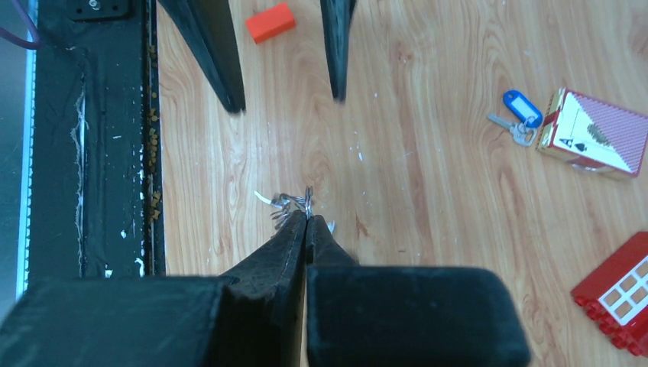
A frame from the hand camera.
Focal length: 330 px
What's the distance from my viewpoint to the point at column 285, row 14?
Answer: 35.7 cm.
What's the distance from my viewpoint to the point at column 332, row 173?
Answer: 34.4 cm.
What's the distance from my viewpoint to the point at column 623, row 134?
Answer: 32.3 cm.
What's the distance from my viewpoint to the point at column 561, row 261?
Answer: 32.7 cm.
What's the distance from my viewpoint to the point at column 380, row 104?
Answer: 35.4 cm.
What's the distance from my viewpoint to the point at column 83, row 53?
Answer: 36.5 cm.
